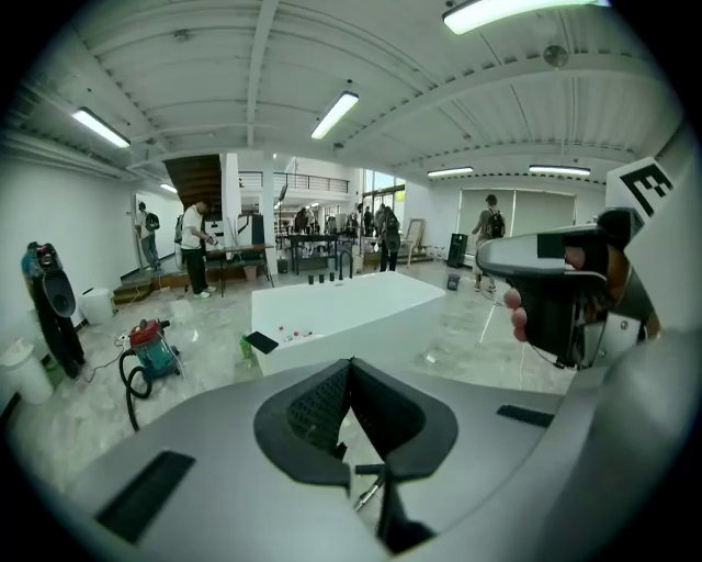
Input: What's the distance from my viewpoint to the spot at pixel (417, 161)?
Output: Estimated at 355.4 cm.
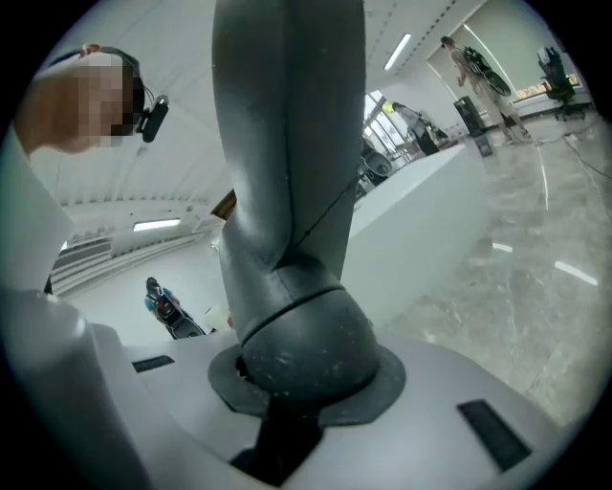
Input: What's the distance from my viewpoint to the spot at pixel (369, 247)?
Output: Estimated at 62.9 cm.
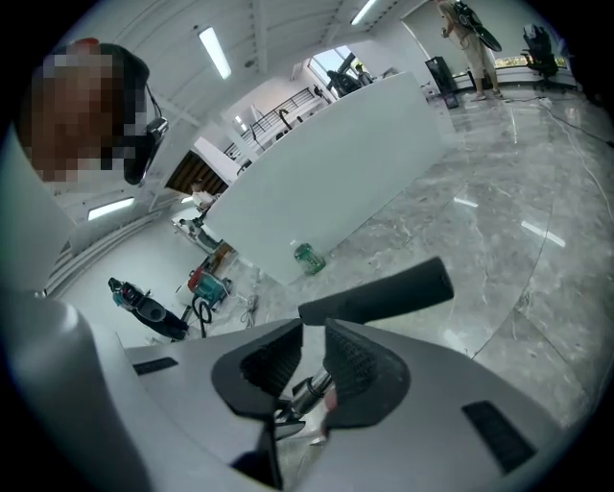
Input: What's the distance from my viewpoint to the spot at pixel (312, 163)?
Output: Estimated at 56.2 cm.
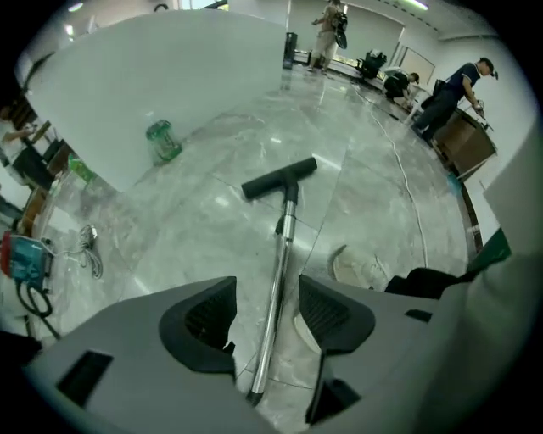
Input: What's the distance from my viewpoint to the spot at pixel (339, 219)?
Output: Estimated at 37.1 cm.
